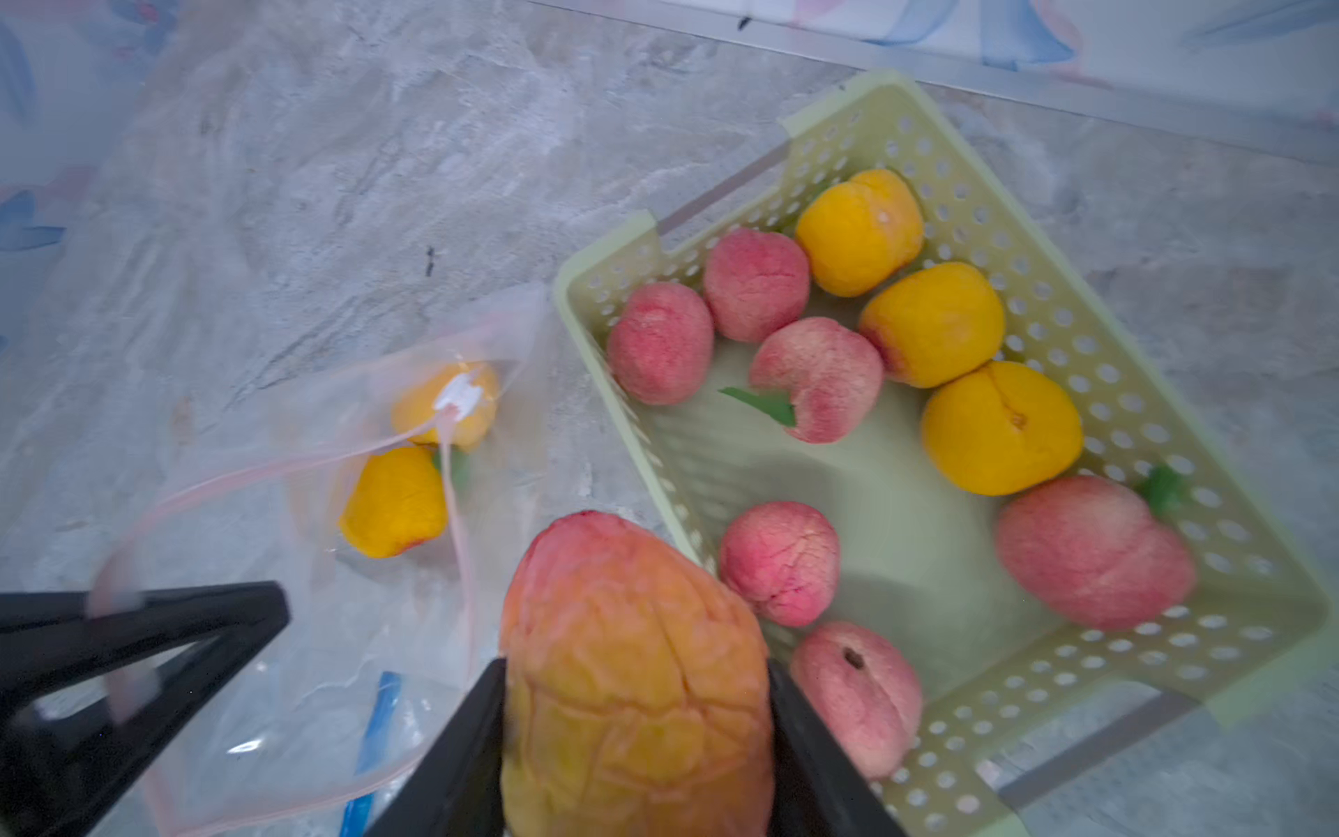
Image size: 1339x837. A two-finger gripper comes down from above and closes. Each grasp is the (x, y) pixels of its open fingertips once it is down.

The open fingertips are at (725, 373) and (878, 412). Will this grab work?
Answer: Yes

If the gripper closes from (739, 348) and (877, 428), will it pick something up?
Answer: Yes

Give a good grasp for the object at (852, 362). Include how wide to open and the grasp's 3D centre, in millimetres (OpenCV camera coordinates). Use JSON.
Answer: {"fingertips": [[747, 341], [878, 417]], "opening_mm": 84, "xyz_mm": [99, -22, 272]}

